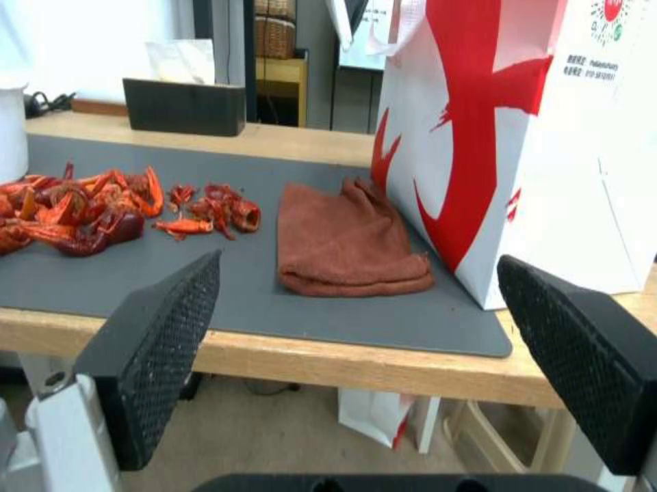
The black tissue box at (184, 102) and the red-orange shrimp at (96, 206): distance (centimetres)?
42.5
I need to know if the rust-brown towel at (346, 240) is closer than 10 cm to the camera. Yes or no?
No.
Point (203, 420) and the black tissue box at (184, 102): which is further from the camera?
point (203, 420)
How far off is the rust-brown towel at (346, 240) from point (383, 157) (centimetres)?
18.1
